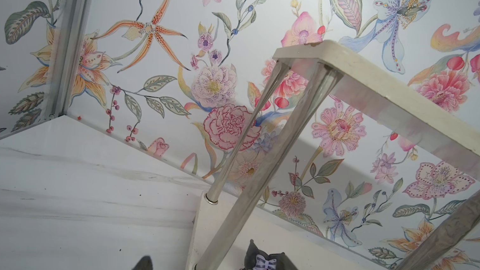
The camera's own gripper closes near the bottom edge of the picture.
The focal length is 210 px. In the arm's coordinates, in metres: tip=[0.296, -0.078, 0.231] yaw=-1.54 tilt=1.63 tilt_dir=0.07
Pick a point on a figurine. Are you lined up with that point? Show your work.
Figurine: pixel (259, 263)
Going straight down, the gripper lands: below the image
Offset right in the image ≈ 0.121 m
Offset up in the image ≈ 0.128 m
Image right, in the arm's axes = (cos(yaw), sin(yaw)) = (cos(-1.54), sin(-1.54)) = (0.031, -1.000)
Image up, in the arm's axes = (-sin(yaw), cos(yaw)) = (1.000, 0.031)
Move = offset right × image right + offset up × image up = 0.121 × (0.031, -1.000) + 0.128 × (1.000, 0.031) = (0.132, -0.117) m
Goal = tip + move = (0.296, -0.078) + (0.132, -0.117) = (0.428, -0.195) m
Length of the move = √(0.132² + (-0.117)²) = 0.176 m
Lined up (within 0.02 m)? 0.176 ≥ 0.02, so no
